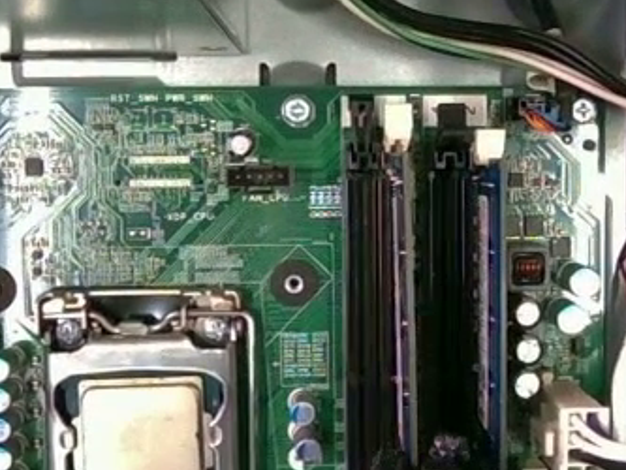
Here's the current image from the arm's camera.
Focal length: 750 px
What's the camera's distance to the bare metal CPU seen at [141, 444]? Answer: roughly 0.190 metres
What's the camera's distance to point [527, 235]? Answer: roughly 0.186 metres
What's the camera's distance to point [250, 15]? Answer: roughly 0.193 metres
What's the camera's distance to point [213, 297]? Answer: roughly 0.187 metres
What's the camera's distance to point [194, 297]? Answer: roughly 0.189 metres
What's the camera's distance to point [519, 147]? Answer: roughly 0.185 metres
